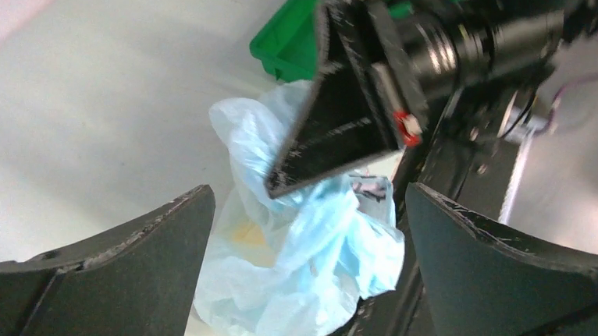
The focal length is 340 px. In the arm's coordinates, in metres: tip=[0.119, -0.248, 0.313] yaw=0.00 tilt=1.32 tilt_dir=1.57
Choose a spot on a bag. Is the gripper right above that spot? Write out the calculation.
Bag: pixel (304, 254)
Spot straight below the gripper: (310, 221)
Error right in the picture ≈ -0.004 m
Error up in the picture ≈ -0.018 m
Picture right, in the arm's axes = (cos(yaw), sin(yaw)) = (cos(0.00), sin(0.00)) = (1.000, 0.000)
Picture up, in the arm's axes = (-sin(yaw), cos(yaw)) = (0.000, 1.000)
Move = error right × picture right + error up × picture up = -0.004 × (1.000, 0.000) + (-0.018) × (0.000, 1.000) = (-0.004, -0.018) m
New position = tip + move = (0.119, -0.248) + (-0.004, -0.018) = (0.115, -0.266) m
Length of the move = √((-0.004)² + (-0.018)²) = 0.018 m
Lined up (within 0.02 m)? 0.018 < 0.02, so yes
